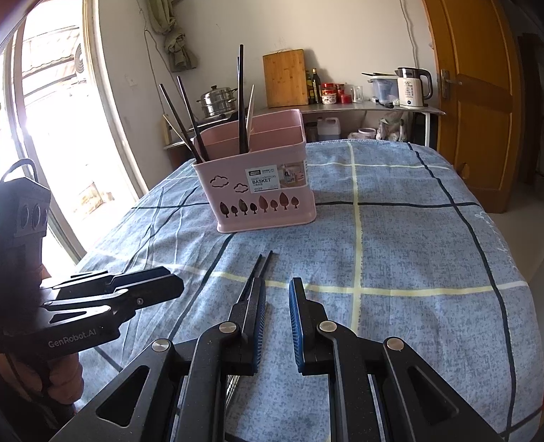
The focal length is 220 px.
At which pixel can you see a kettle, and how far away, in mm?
(413, 87), 790 mm

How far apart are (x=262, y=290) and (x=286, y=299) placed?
100 mm

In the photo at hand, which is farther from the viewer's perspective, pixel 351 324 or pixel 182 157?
pixel 182 157

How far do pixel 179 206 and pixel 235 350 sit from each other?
0.397 metres

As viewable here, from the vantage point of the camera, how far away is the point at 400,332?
139 mm

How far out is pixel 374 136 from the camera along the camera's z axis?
1291mm

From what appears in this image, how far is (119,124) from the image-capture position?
1.039m

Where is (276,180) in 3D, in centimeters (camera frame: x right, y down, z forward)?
(0.5, -4.9, 26.1)

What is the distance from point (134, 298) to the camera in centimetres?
11.9

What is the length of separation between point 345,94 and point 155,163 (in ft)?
4.539

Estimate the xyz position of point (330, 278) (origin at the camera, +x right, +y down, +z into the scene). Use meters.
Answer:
(0.057, 0.056, 0.204)

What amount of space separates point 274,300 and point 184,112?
178.2 cm

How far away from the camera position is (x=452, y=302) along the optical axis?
0.138 metres

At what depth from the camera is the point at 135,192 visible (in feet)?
4.268

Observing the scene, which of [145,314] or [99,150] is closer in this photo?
[145,314]

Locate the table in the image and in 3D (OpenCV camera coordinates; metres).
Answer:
(418, 247), at (0.162, 0.028, 0.201)

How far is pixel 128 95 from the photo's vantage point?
40.29 inches

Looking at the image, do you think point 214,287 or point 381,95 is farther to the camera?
point 381,95

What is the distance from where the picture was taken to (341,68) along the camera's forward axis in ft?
3.886

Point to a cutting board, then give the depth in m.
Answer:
(284,79), 1.304 m
